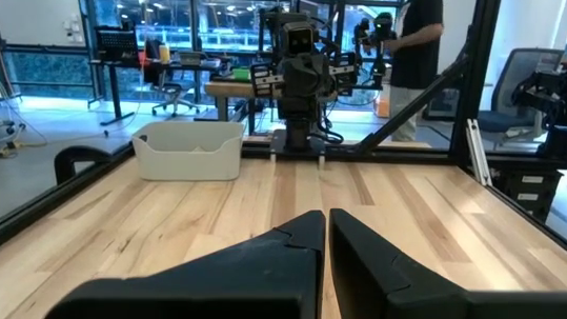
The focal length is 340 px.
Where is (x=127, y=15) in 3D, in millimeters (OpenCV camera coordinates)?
(-1803, -1671, 4007)

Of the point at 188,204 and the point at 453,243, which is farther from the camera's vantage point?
the point at 188,204

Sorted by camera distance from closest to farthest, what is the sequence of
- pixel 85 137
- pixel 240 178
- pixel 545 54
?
1. pixel 240 178
2. pixel 545 54
3. pixel 85 137

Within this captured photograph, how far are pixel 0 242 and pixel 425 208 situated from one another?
592 mm

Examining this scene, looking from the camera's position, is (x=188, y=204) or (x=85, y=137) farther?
(x=85, y=137)

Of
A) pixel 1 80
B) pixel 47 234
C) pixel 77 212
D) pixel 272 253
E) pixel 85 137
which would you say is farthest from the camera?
pixel 1 80

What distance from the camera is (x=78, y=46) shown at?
13.480 feet

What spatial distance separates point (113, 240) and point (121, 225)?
0.037 metres

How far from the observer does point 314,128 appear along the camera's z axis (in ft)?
2.669

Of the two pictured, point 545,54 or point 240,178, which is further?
point 545,54

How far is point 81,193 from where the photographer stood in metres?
0.567

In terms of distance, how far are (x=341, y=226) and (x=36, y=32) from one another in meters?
5.125

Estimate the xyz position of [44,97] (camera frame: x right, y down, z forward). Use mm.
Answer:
(-2989, -777, 4330)

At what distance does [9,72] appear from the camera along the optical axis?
4224mm

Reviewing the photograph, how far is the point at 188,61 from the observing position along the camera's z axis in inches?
146.38

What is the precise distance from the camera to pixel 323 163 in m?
0.739

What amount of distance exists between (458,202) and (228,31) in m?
3.900

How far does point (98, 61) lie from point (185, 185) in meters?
4.049

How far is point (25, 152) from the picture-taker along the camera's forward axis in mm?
3221

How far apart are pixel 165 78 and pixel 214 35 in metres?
0.754

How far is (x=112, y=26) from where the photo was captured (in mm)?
3948

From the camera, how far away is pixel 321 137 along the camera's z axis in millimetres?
802

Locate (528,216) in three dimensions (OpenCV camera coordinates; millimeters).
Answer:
(396, 92, 532)
